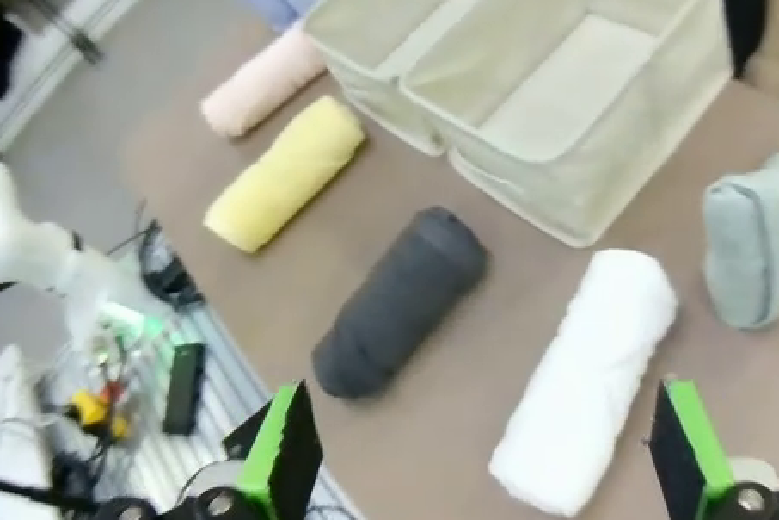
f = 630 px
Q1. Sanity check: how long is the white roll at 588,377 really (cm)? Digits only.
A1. 21.9

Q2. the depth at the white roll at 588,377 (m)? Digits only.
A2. 0.468

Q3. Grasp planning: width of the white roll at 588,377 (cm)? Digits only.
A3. 8.2

